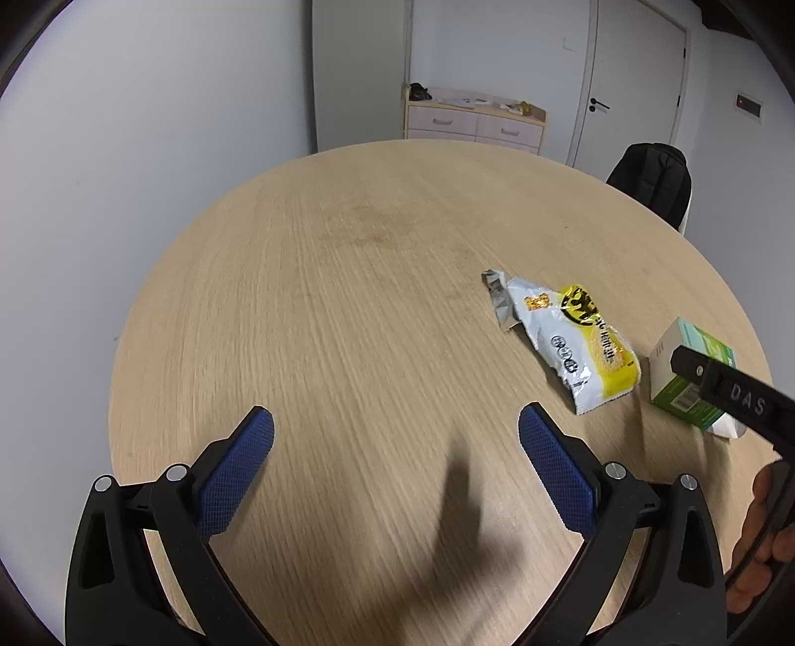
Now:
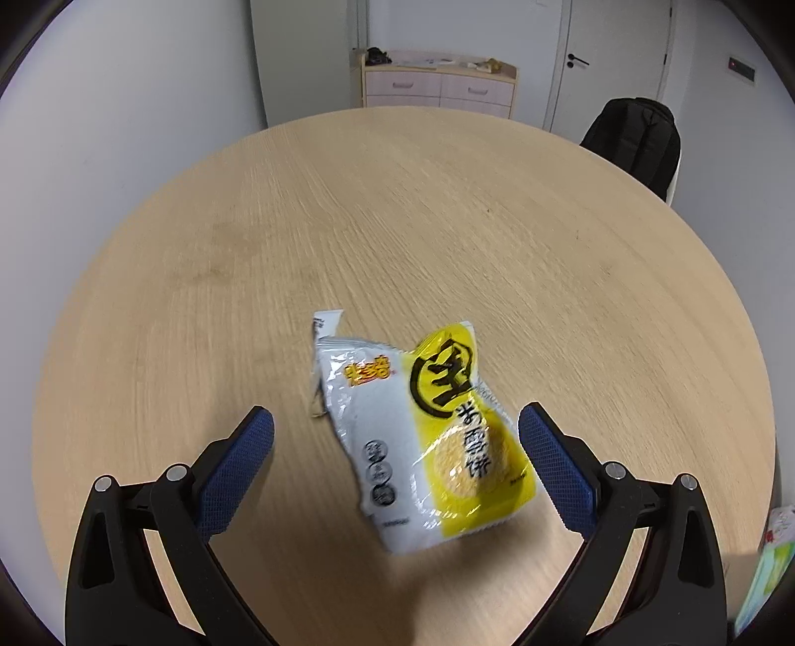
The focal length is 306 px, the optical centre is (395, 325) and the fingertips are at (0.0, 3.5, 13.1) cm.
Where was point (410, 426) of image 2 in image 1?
[572, 329]
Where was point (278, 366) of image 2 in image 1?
[466, 302]
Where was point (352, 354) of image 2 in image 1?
[526, 291]
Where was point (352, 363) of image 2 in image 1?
[527, 297]
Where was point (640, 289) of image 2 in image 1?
[668, 285]
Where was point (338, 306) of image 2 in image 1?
[495, 271]
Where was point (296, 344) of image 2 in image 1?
[474, 289]
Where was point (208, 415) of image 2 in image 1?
[415, 333]
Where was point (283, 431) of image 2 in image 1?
[486, 342]
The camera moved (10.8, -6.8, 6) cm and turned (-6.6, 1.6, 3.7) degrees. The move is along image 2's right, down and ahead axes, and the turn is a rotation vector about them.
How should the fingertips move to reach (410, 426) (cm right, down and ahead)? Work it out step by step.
In image 1: (572, 329)
Lens distortion: too large to triangulate
Depth ~ 12.3 cm
Right of the camera = (x - centre x) * depth / focal length = (410 - 395) * 12.3 / 306 = 0.6 cm
Down from the camera = (y - centre y) * depth / focal length = (426 - 325) * 12.3 / 306 = 4.1 cm
From the fingertips = (right, down, depth) - fingertips = (0.6, 4.1, 12.3) - (0.0, 3.5, 13.1) = (0.6, 0.6, -0.8) cm
Is that point where the fingertips would close? yes
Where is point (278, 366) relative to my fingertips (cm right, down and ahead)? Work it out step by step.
In image 1: (466, 302)
Lens distortion: small
Without the rotation = (466, 302) rotated by (6.6, -1.6, -3.7) degrees = (455, 262)
Parallax in x = 455 - 278 = 177 px
Pixels from centre = 455 - 395 = 60 px
Depth = (focal length * move right - pixels from centre * move ahead) / parallax = (306 * 10.8 - 60 * 6) / 177 = (3304.8 - 360) / 177 = 2944.8 / 177 = 16.6 cm
Right of the camera ~ -6.7 cm
Down from the camera ~ 2.4 cm
From the fingertips = (right, down, depth) - fingertips = (-6.7, 2.4, 16.6) - (0.0, 3.5, 13.1) = (-6.7, -1.1, 3.5) cm
Is that point where the fingertips would close? no
